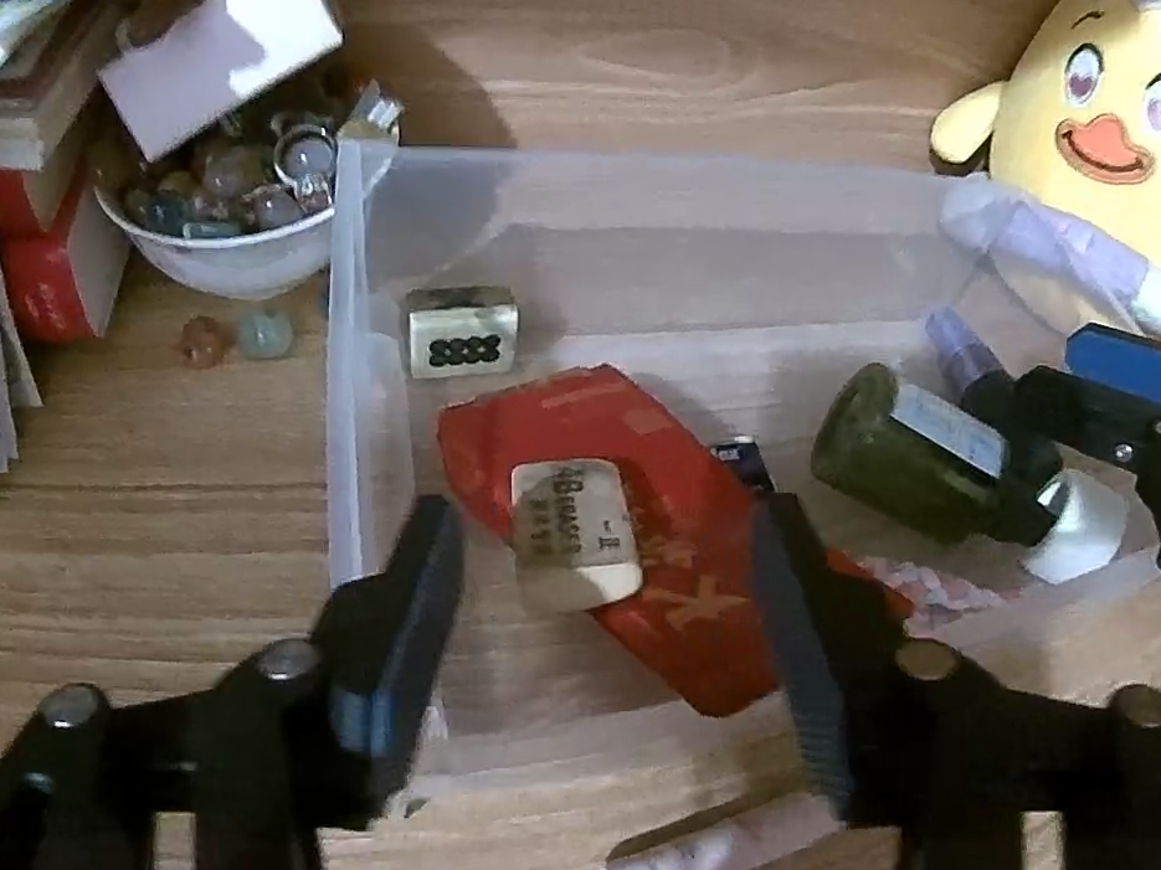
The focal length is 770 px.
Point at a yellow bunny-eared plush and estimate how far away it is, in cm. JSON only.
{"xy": [1155, 168], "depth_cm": 25.2}
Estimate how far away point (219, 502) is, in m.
0.199
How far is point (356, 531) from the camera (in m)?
0.123
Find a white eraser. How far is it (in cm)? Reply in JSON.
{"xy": [573, 530], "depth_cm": 14.6}
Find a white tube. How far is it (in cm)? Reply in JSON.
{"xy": [710, 854], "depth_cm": 14.6}
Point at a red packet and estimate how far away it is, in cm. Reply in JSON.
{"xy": [672, 525], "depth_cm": 16.8}
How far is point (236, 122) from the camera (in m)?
0.213
